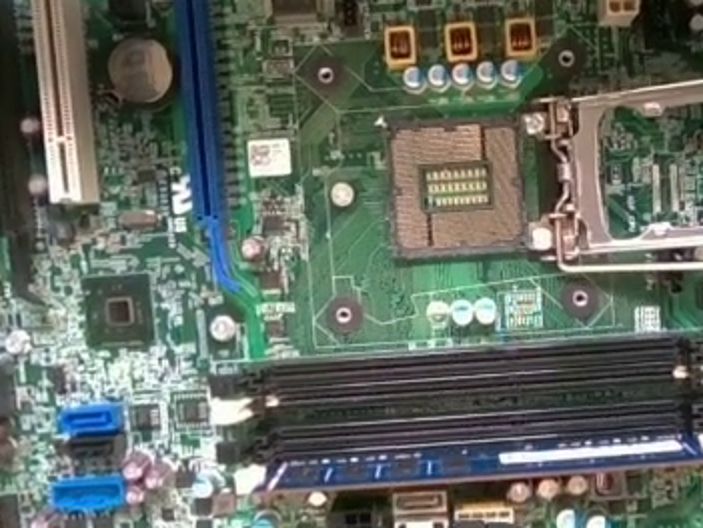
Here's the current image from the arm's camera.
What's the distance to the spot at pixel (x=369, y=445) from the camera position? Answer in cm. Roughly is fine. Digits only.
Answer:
25
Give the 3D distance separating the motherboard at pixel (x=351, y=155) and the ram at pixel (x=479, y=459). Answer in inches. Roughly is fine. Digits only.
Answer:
4
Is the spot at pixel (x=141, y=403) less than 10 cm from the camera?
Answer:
no
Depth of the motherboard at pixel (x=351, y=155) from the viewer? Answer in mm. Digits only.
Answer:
253
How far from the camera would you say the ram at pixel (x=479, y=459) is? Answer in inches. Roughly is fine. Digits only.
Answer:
9
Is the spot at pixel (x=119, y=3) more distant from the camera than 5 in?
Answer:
yes
